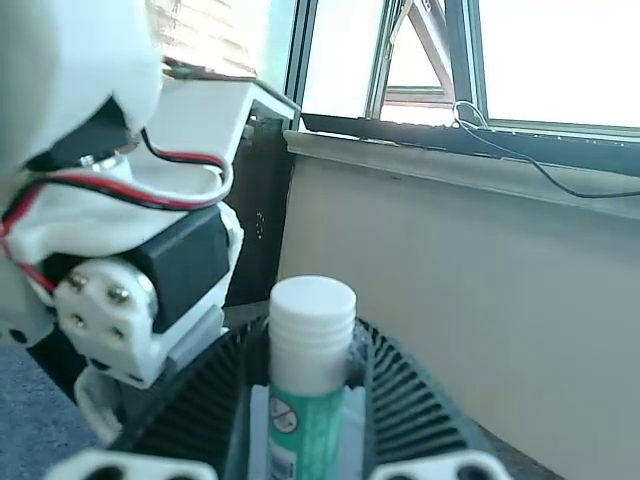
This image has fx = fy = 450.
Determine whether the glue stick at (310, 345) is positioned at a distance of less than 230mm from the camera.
Yes
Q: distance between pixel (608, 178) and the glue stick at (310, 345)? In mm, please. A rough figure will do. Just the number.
346
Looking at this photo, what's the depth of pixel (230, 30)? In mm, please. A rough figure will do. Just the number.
654
